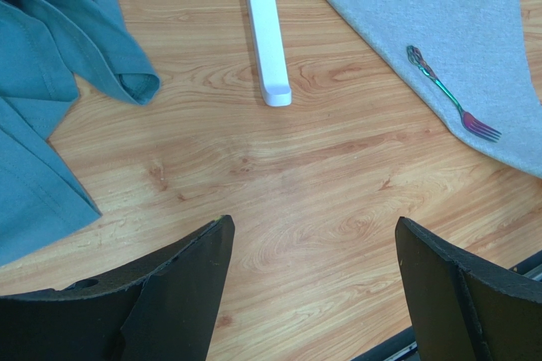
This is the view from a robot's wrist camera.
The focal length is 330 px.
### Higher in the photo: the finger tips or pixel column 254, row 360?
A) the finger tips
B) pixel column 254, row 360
A

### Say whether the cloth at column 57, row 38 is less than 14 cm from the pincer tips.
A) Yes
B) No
B

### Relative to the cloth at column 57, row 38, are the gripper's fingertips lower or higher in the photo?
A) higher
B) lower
B

